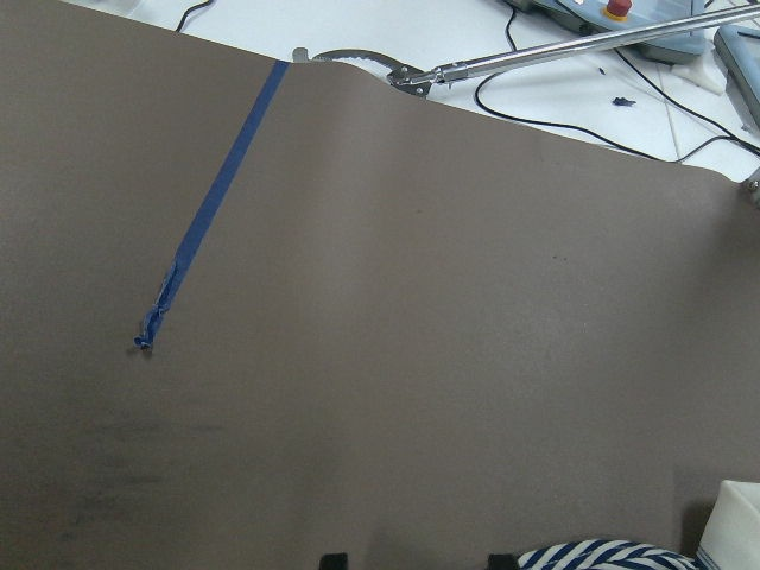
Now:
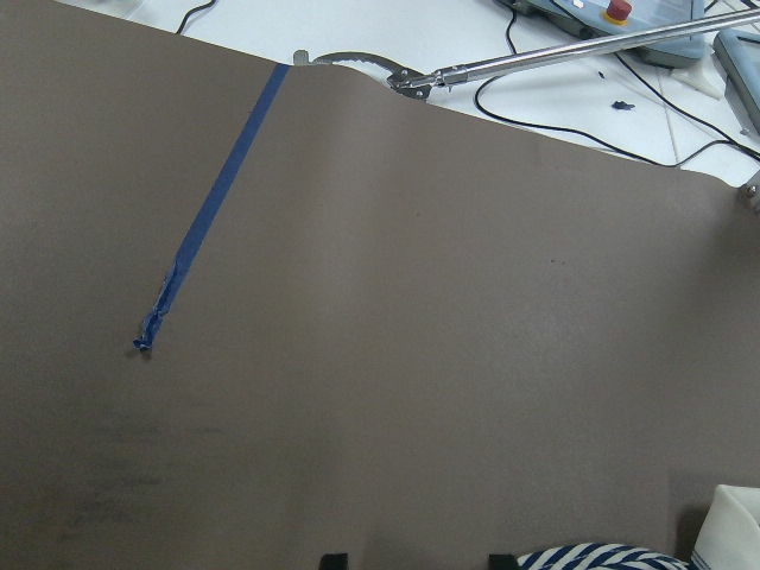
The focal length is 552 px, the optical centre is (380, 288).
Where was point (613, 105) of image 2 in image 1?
[614, 101]
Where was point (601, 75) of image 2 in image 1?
[602, 71]
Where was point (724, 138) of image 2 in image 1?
[725, 133]
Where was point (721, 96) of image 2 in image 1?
[722, 92]
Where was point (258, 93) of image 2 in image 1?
[258, 90]
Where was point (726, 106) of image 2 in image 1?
[727, 101]
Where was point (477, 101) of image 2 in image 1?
[478, 98]
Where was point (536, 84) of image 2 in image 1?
[536, 81]
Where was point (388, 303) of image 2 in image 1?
[390, 300]
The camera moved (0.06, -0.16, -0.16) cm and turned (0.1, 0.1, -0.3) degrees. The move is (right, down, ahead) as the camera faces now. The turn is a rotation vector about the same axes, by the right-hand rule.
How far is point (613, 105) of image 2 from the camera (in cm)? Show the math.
In image 1: (614, 101)
Lens distortion: small
Without the rotation = (614, 101) rotated by (-0.1, -0.1, 0.3) degrees = (614, 103)
Shift in y = 103 - 105 = -2 px, too small to triangulate
Estimated depth ≈ 66.2 cm
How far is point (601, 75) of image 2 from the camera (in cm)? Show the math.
In image 1: (602, 71)
Lens distortion: small
Without the rotation = (602, 71) rotated by (-0.1, -0.1, 0.3) degrees = (602, 73)
Shift in y = 73 - 75 = -2 px, too small to triangulate
Estimated depth ≈ 69.5 cm
